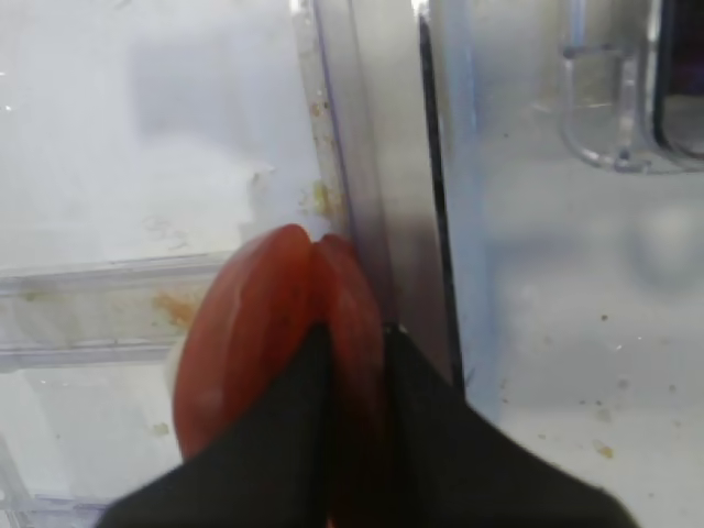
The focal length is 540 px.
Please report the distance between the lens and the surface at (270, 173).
I'd estimate 6.3 inches.
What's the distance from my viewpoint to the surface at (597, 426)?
I'd say 6.4 inches.
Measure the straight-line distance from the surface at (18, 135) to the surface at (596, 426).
7.9 inches
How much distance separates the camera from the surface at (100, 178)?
That's 6.7 inches.
